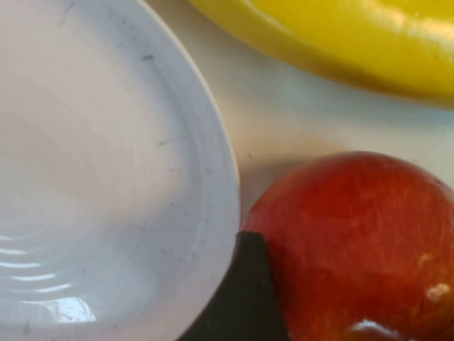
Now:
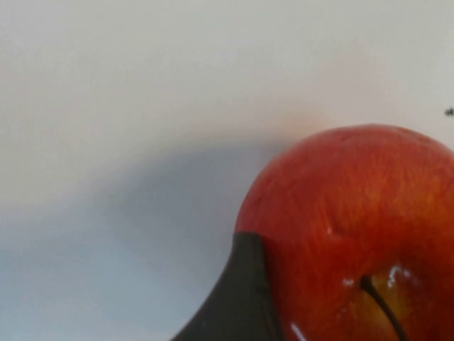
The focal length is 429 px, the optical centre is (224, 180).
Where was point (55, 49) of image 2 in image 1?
out of view
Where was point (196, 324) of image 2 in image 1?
on the gripper
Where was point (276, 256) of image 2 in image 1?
on the gripper
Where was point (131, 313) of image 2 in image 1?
out of view
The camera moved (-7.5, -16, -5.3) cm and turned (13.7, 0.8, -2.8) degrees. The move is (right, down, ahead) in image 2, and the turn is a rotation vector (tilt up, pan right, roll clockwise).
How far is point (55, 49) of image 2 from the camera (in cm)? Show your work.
In image 1: out of view, so can't triangulate
Depth ≈ 17.2 cm
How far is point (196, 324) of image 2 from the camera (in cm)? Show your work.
In image 1: it moves with the camera, so can't triangulate
Depth ≈ 6.5 cm
